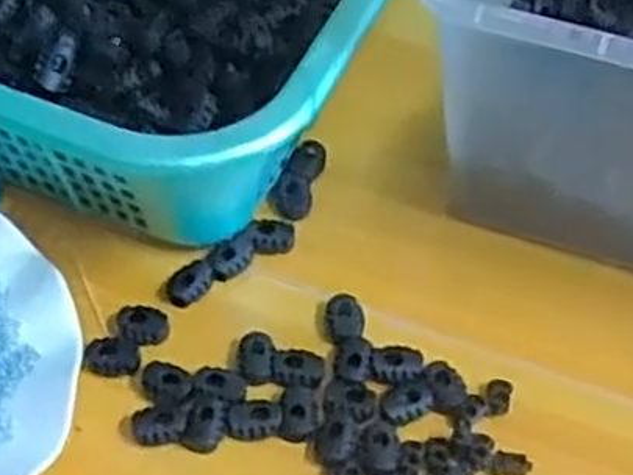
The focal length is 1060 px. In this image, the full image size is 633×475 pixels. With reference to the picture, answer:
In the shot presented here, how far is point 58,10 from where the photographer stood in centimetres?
47.7

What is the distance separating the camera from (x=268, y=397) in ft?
1.418

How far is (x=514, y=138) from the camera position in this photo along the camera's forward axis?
0.449 m

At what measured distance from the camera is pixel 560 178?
45.4 cm

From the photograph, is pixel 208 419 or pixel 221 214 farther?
pixel 221 214

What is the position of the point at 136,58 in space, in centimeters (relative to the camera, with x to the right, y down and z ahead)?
(-7.7, -7.6, 46.4)

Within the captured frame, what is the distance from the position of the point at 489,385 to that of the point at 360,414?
0.187 ft

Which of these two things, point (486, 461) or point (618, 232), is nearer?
point (486, 461)

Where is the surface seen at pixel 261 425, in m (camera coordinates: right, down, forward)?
(-0.022, 0.077, 0.426)

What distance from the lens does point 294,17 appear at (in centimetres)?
48.6

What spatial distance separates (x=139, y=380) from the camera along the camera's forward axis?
0.439 metres

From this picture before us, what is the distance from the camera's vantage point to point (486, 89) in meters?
0.435

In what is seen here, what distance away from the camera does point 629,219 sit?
453mm

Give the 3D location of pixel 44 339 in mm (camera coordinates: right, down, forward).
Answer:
(-111, 42, 433)

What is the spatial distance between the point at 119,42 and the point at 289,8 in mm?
78

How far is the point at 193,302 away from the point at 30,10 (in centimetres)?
14.9

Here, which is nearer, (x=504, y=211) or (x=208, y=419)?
(x=208, y=419)

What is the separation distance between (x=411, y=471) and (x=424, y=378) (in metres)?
0.041

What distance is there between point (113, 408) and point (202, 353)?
0.150 feet

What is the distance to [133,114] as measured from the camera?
458mm

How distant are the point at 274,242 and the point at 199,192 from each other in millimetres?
48
